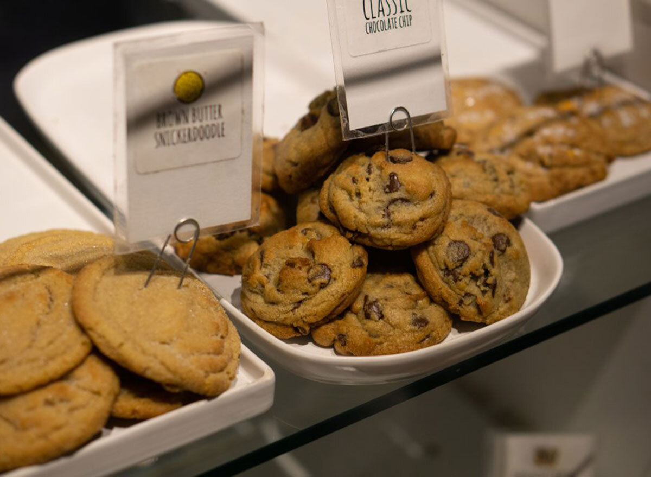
estimated width of the white sign card at x=188, y=132: 7.8 centimetres
width across the stack of cookies at x=374, y=237: 16.5 centimetres
the white sign card at x=188, y=132 camera distance: 61.1 centimetres
the white sign card at x=188, y=132 length estimate: 11.2 centimetres
the stack of cookies at x=374, y=237 observed depth: 65.4 centimetres
the metal wire clip at x=182, y=241 depth from viewpoint: 63.8 centimetres
